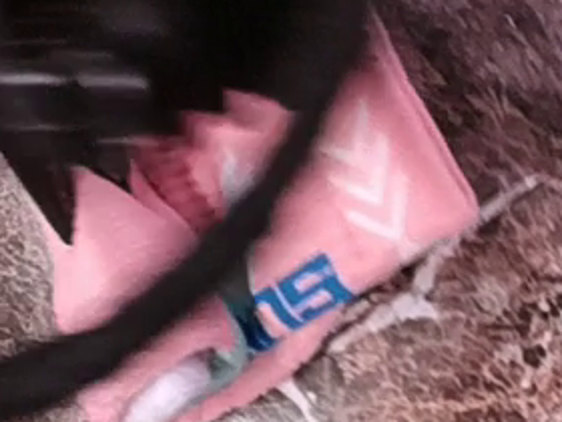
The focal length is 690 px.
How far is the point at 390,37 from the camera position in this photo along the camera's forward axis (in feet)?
0.628

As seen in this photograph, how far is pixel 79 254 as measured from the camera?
0.156 meters

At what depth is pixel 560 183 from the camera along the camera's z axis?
0.167m

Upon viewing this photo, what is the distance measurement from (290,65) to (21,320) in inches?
6.64

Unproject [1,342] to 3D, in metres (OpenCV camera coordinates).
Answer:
(-0.089, 0.040, 0.203)

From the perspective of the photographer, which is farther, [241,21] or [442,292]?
[442,292]

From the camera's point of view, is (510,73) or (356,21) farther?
(510,73)

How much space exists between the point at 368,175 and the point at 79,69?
0.307 ft

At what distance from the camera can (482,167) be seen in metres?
0.174

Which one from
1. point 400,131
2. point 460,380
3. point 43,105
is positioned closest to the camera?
point 43,105

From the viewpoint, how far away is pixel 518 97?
176mm

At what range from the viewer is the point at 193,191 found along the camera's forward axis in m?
0.178

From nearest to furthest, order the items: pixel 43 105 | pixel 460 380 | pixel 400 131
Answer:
1. pixel 43 105
2. pixel 400 131
3. pixel 460 380

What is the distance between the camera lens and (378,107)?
0.138 metres

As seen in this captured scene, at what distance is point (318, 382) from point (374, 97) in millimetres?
76

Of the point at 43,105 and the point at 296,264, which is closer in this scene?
the point at 43,105

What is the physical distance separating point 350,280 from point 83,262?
0.202 ft

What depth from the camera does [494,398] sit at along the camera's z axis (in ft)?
0.519

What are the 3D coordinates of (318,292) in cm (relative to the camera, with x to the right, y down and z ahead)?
(0.8, 1.8, 15.0)

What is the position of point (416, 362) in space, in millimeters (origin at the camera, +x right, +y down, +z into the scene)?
(34, 38, 166)

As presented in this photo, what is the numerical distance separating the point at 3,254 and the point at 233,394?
9.5cm

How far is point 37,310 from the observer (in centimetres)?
20.2

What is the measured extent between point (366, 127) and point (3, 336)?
136 mm
